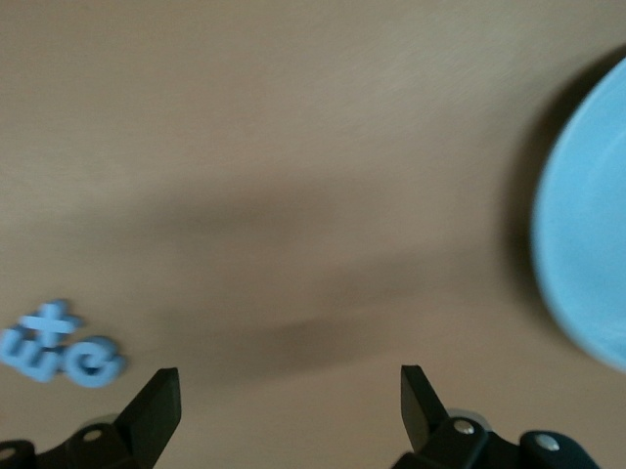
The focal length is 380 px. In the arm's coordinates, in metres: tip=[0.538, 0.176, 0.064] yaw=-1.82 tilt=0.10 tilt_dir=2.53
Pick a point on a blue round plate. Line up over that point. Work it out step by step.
Blue round plate: at (579, 217)
Going straight down, the gripper lands at: (300, 310)
Error right in the image ≈ 0.160 m
Error up in the image ≈ 0.057 m
Image right, in the arm's axes = (cos(yaw), sin(yaw)) = (cos(-1.82), sin(-1.82)) = (-0.247, -0.969)
Image up, in the arm's axes = (-sin(yaw), cos(yaw)) = (0.969, -0.247)
Move = error right · image right + error up · image up = 0.160 · (-0.247, -0.969) + 0.057 · (0.969, -0.247) = (0.016, -0.169) m
Target = tip + move = (0.538, 0.176) + (0.016, -0.169) = (0.554, 0.007) m
Length of the move = √(0.016² + (-0.169)²) = 0.170 m
Lined up to begin with (within 0.02 m)? 0.170 ≥ 0.02, so no
